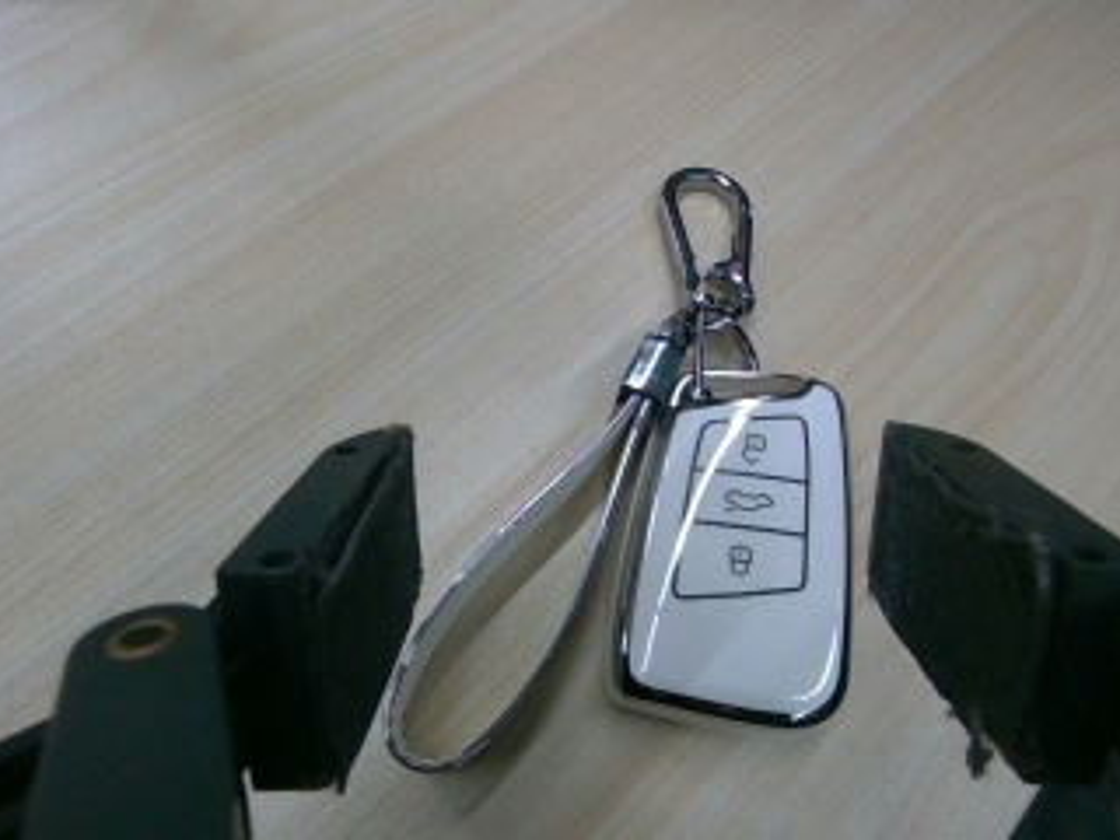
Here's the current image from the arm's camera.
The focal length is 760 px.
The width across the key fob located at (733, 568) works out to 3.8 cm.
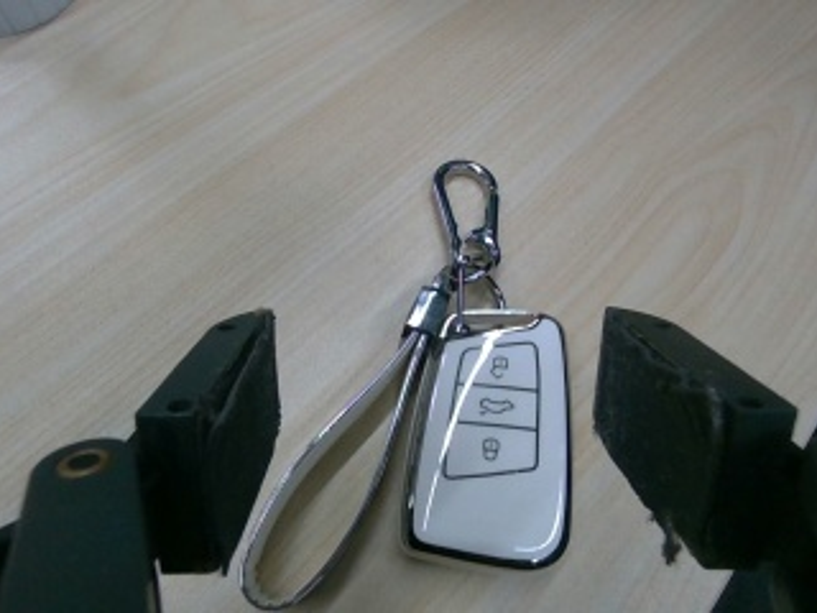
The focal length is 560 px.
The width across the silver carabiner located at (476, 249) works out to 1.7 cm.
